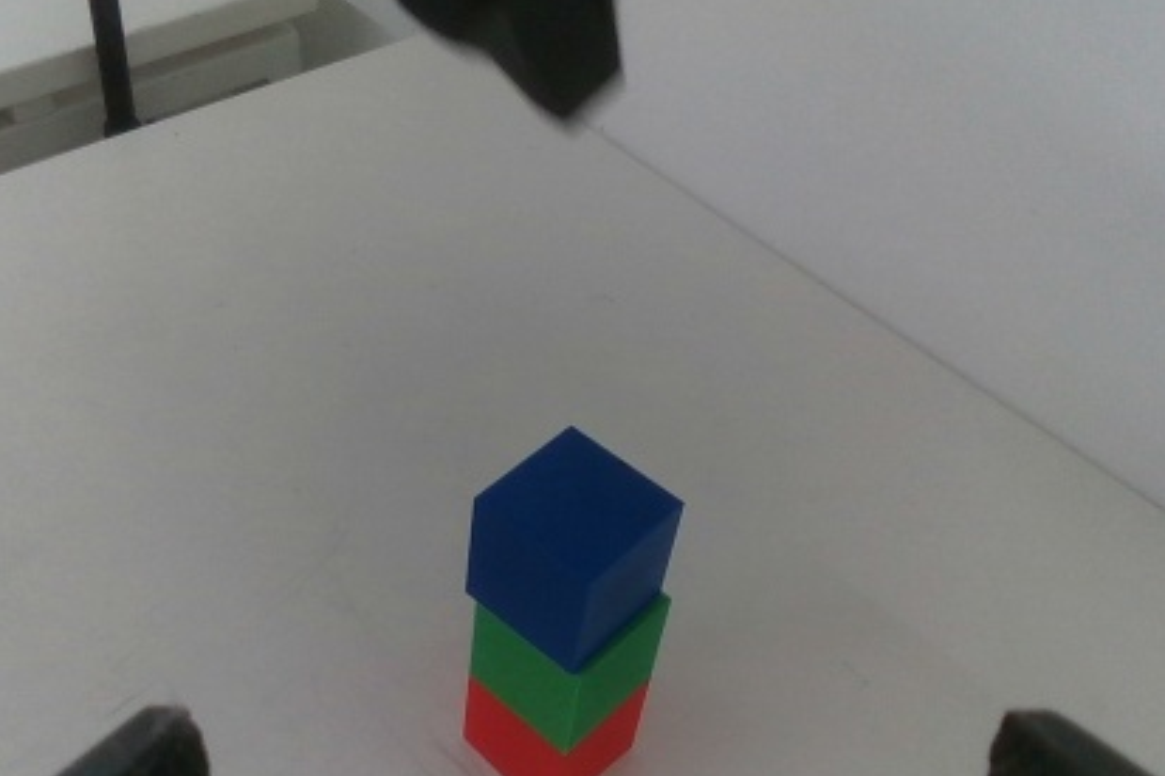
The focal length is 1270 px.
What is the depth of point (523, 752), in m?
0.481
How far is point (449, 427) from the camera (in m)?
0.638
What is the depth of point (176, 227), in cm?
72.5
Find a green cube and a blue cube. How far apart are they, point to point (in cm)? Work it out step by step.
Green cube: at (557, 698), depth ≈ 43.7 cm
Blue cube: at (576, 523), depth ≈ 39.8 cm
Difference in the image plane ≈ 6.2 cm
Depth difference = 43.7 - 39.8 = 3.9 cm
Total distance = sqrt(difference in the image plane^2 + depth difference^2) = sqrt(6.2^2 + 3.9^2) = 7.3 cm
